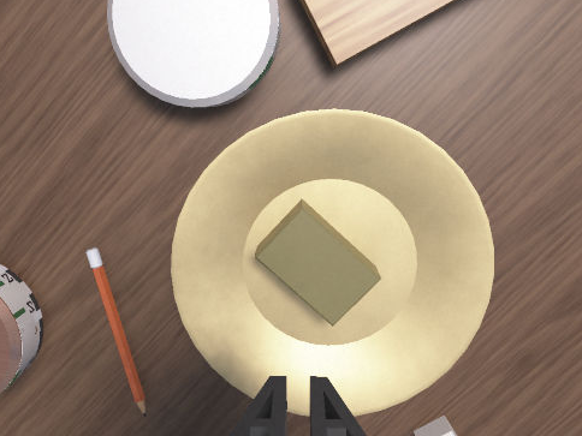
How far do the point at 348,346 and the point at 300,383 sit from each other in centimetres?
3.7

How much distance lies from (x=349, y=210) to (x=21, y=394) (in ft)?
0.794

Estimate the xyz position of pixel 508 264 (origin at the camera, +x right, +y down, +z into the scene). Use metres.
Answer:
(0.129, 0.028, 0.309)

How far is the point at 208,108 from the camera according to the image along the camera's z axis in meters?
0.293

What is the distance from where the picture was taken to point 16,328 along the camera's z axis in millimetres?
289

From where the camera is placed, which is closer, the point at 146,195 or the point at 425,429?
the point at 146,195

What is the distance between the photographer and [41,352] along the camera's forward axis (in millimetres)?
327

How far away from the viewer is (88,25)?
28.5cm

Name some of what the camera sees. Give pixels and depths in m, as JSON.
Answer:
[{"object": "plate", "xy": [373, 210], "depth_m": 0.300}, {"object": "pencil", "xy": [117, 327], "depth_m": 0.315}, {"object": "can", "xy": [194, 17], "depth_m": 0.249}, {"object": "block", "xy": [318, 263], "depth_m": 0.280}]

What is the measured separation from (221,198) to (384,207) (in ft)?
0.306

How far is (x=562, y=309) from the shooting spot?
314mm

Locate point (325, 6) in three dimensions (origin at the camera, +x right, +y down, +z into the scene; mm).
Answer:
(17, -105, 256)

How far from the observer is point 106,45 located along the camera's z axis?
286 millimetres

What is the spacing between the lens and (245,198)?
0.294m

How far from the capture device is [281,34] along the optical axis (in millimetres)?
284

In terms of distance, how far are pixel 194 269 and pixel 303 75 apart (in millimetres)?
127
